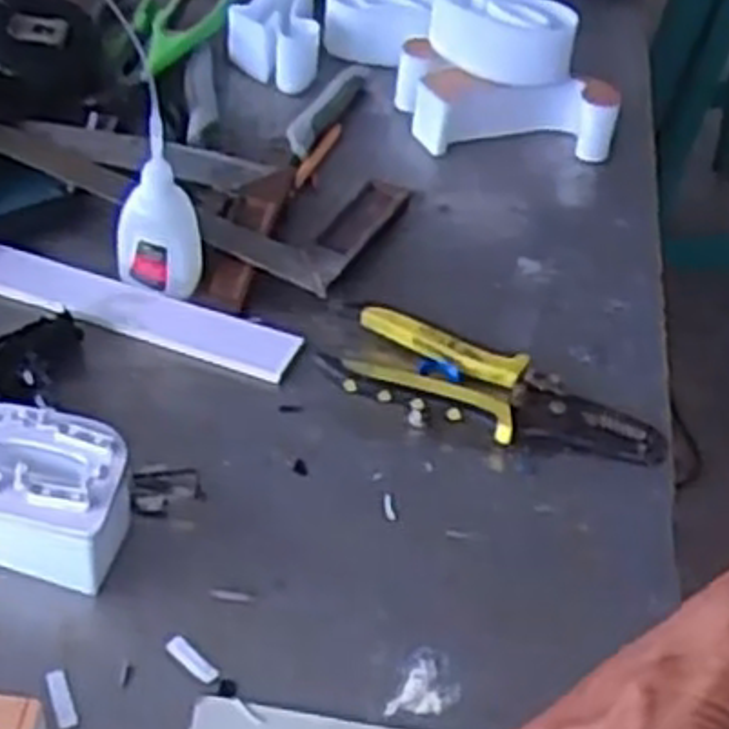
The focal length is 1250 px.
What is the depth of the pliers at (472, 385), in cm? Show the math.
Opposite edges: (331, 351), (655, 464)
True size across the line of sight: about 17.2 cm
Size in the image = sqrt((655 - 331)^2 + (464 - 351)^2) = 343 px
Distance from the camera = focal length * true size / size in the image = 1250 * 17.2 / 343 = 62.7 cm
